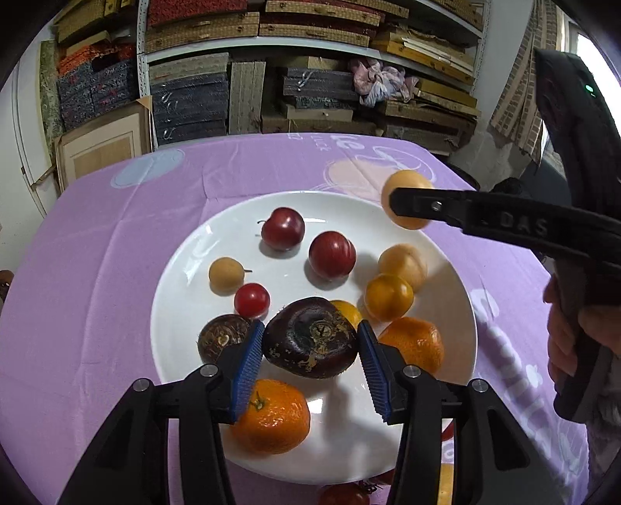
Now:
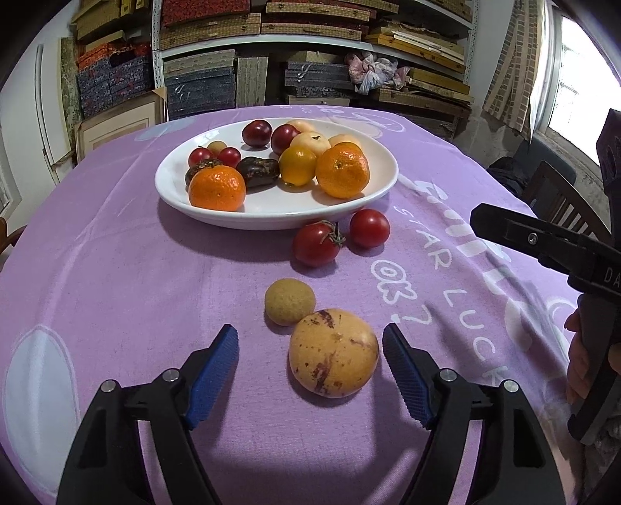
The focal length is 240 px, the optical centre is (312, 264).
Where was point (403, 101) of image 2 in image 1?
[410, 115]
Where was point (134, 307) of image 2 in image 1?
out of view
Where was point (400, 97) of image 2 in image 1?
[407, 111]
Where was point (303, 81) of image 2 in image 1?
[304, 90]
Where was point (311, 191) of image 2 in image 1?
hidden
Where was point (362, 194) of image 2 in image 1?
hidden
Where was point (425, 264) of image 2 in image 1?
hidden
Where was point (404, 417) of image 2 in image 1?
out of view
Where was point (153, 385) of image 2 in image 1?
on the gripper
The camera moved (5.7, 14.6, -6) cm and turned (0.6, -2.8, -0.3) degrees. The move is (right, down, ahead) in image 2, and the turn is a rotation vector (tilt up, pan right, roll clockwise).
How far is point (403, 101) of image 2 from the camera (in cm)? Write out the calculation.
Same point in image 1: (410, 115)
Lens distortion: too large to triangulate
Depth by eye ≈ 105.5 cm
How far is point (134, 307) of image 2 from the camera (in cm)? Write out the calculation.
Same point in image 1: out of view, so can't triangulate
Depth by eye ≈ 13.4 cm
